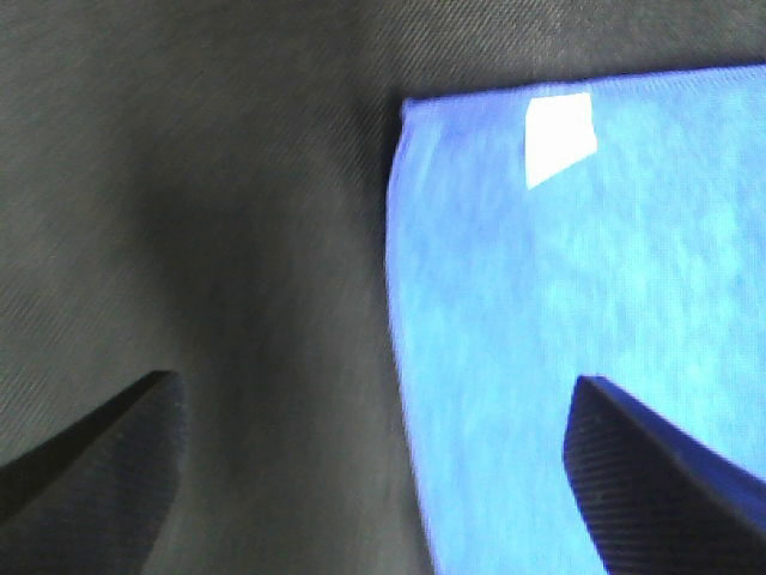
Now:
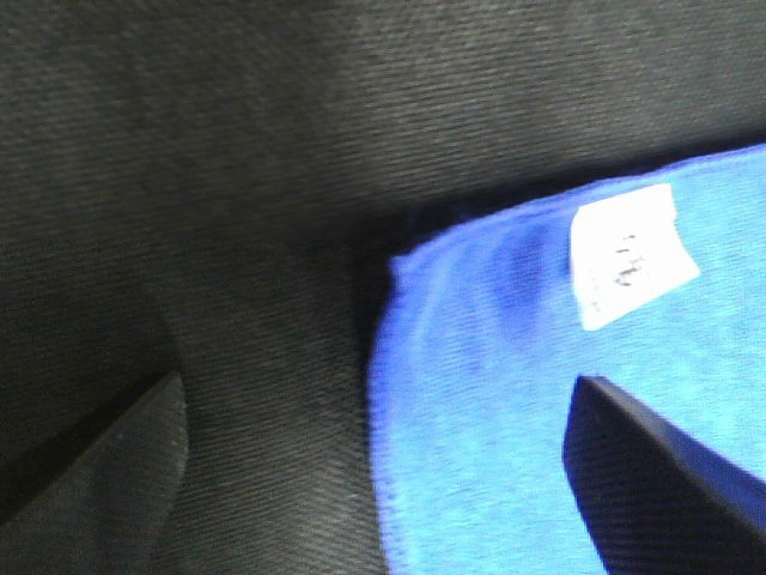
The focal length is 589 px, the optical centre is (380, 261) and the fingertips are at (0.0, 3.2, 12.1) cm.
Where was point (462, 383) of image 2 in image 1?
[448, 219]
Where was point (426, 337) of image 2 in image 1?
[427, 180]
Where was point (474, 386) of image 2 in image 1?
[456, 221]
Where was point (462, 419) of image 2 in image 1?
[448, 245]
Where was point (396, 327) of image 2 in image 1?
[407, 164]
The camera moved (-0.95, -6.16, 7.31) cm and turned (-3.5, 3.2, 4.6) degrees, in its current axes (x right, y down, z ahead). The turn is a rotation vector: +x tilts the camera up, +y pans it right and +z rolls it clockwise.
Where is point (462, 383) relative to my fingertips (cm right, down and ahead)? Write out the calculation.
Match in image 1: (448, 219)
Lens distortion: small
Corrected for the turn = (448, 219) rotated by (3.5, -3.2, -4.6) degrees = (410, 179)
Disparity in y = 179 - 383 = -204 px
Pixels from centre = 179 - 261 = -82 px
Depth = (focal length * move down - pixels from centre * move ahead) / disparity = (589 * (-6.16) - (-82) * 7.31) / (-204) = (-3628.24 - (-599.42)) / (-204) = -3028.82 / (-204) = 14.8 cm
Right of the camera = (x - centre x) * depth / focal length = (462 - 380) * 14.8 / 589 = 2.1 cm
Down from the camera = (y - centre y) * depth / focal length = (383 - 261) * 14.8 / 589 = 3.1 cm
From the fingertips = (right, down, depth) - fingertips = (2.1, 3.1, 14.8) - (0.0, 3.2, 12.1) = (2.1, -0.1, 2.7) cm
Between the fingers? no
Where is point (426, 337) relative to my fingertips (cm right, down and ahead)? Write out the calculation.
Match in image 1: (427, 180)
Lens distortion: small
Corrected for the turn = (427, 180) rotated by (3.5, -3.2, -4.6) degrees = (386, 141)
Disparity in y = 141 - 337 = -196 px
Pixels from centre = 141 - 261 = -120 px
Depth = (focal length * move down - pixels from centre * move ahead) / disparity = (589 * (-6.16) - (-120) * 7.31) / (-196) = (-3628.24 - (-877.2)) / (-196) = -2751.04 / (-196) = 14.0 cm
Right of the camera = (x - centre x) * depth / focal length = (426 - 380) * 14.0 / 589 = 1.1 cm
Down from the camera = (y - centre y) * depth / focal length = (337 - 261) * 14.0 / 589 = 1.8 cm
From the fingertips = (right, down, depth) - fingertips = (1.1, 1.8, 14.0) - (0.0, 3.2, 12.1) = (1.1, -1.4, 1.9) cm
Between the fingers? no
